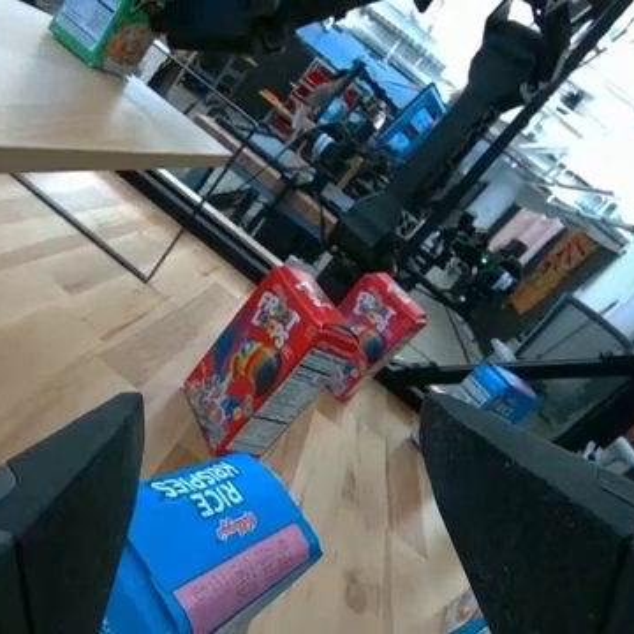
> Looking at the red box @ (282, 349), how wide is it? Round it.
8 centimetres
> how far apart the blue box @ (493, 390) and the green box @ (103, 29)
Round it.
50 centimetres
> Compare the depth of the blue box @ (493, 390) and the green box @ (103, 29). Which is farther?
the blue box
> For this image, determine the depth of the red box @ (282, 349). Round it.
37 centimetres
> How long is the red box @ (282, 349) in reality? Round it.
13 centimetres
